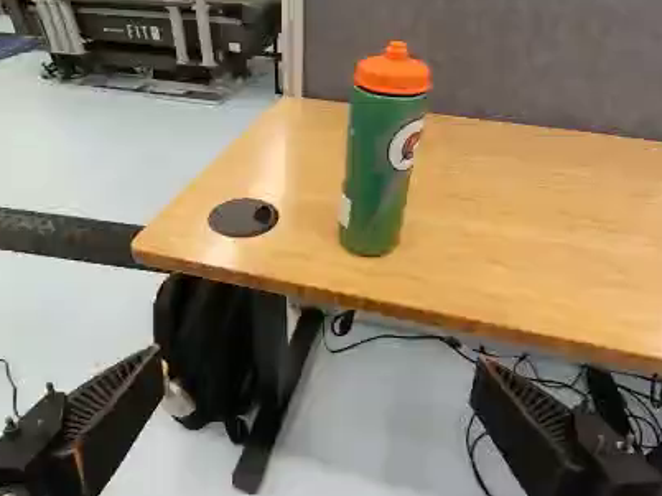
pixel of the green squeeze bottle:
<376, 183>
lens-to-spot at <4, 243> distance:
146.2 centimeters
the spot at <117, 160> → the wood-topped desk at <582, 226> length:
216.4 centimeters
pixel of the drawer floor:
no drawer floor in this image
